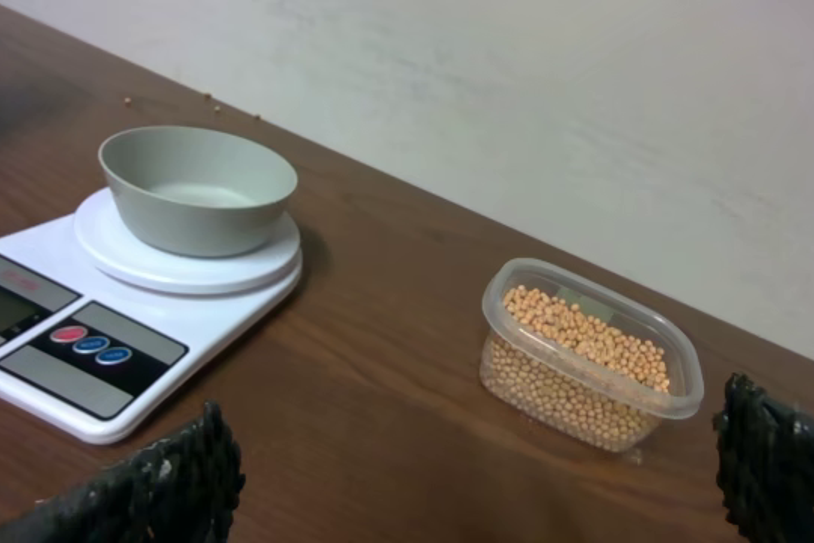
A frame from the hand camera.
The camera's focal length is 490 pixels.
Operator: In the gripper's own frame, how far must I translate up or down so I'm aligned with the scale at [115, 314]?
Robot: down 6.8 centimetres
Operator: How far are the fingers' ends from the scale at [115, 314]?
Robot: ~27.1 centimetres
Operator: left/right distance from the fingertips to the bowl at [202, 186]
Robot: left 20.4 centimetres
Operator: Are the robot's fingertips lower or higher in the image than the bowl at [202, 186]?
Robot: lower
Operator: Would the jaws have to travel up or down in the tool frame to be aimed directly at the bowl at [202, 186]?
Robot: down
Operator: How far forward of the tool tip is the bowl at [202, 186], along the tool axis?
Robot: ~29.6 centimetres
